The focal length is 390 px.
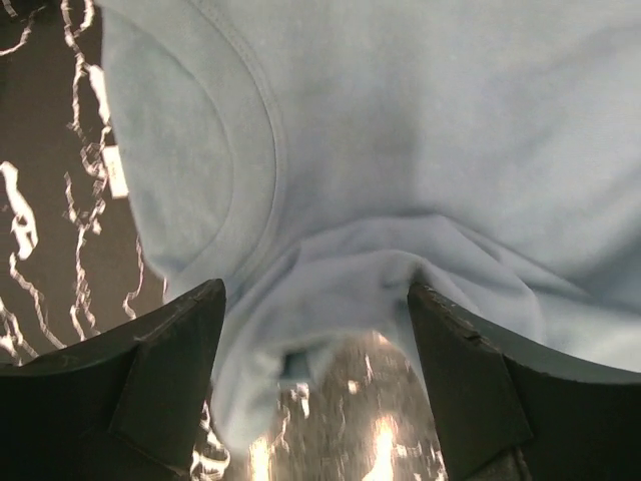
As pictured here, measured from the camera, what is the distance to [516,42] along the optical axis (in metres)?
0.176

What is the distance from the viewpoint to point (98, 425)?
6.7 cm

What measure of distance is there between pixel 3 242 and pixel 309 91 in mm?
190

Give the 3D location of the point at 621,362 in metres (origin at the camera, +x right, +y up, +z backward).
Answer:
(0.151, -0.059, -0.194)

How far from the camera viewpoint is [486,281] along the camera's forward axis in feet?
0.626

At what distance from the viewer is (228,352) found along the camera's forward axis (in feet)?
0.660

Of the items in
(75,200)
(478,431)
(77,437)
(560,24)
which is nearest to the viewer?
(77,437)

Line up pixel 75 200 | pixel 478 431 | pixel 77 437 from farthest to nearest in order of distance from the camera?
pixel 75 200 > pixel 478 431 > pixel 77 437

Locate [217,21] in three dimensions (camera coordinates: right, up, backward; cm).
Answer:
(-4.8, 10.2, -17.7)

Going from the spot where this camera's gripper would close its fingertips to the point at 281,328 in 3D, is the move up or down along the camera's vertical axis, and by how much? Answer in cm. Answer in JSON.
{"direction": "down", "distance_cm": 2.2}

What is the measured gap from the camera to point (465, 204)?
19.7cm

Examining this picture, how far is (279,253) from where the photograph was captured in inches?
8.18

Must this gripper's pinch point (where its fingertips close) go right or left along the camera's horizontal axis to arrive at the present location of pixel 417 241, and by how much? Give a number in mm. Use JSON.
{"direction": "right", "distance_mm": 49}

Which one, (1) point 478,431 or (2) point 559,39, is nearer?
(1) point 478,431

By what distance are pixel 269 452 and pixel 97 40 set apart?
0.253 metres

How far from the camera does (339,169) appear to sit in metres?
0.196

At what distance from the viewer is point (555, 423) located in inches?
2.29

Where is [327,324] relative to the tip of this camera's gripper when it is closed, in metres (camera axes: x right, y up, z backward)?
(0.004, -0.020, -0.042)

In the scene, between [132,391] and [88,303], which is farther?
[88,303]

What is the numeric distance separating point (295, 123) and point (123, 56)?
0.086m

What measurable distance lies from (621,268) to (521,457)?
0.174 metres

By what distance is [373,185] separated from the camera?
0.197m

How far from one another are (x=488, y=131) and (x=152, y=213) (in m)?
0.174

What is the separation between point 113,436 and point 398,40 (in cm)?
18.2

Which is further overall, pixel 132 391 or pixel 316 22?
pixel 316 22

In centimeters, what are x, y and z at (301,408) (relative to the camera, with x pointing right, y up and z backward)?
(-1.2, -10.1, -24.1)

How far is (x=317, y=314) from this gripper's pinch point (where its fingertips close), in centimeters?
4.4
